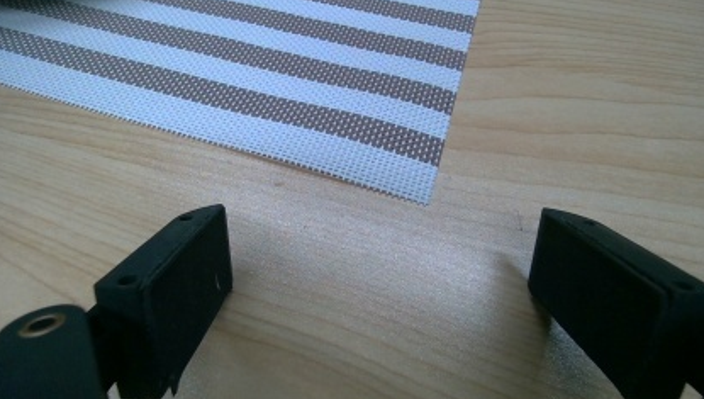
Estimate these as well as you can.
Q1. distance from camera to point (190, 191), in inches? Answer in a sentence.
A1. The z-distance from the camera to point (190, 191) is 4.5 in.

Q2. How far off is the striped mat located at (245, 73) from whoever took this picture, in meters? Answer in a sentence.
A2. The striped mat located at (245, 73) lies at roughly 0.138 m from the camera.

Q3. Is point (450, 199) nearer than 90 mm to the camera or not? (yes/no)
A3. No

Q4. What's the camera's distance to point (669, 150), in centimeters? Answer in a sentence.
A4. Relative to the camera, point (669, 150) sits at a depth of 12.4 cm.

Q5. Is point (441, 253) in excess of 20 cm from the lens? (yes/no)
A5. No

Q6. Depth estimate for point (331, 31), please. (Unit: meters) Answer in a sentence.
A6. Point (331, 31) sits 0.150 m from the camera.

